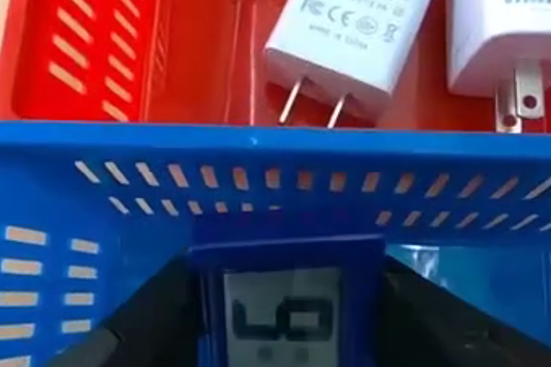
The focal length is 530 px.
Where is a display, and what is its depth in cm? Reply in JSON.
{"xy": [280, 302], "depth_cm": 9.4}
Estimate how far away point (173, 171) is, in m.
0.107
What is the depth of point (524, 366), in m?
0.062
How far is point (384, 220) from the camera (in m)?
0.131
